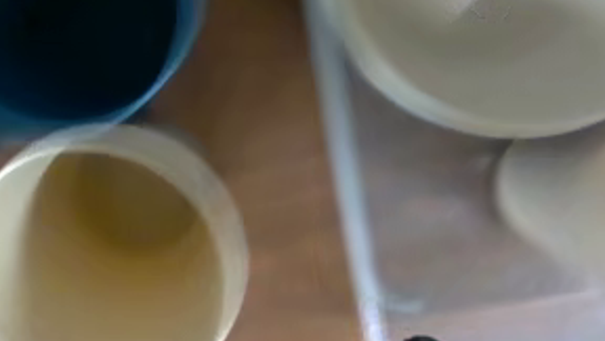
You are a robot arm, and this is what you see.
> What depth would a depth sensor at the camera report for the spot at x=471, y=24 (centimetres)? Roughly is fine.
35 centimeters
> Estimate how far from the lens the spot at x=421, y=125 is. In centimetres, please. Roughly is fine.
39 centimeters
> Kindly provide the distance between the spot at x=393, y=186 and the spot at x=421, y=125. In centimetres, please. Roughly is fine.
4 centimeters
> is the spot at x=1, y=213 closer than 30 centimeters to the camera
Yes
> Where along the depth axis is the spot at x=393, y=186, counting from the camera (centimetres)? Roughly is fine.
39 centimeters
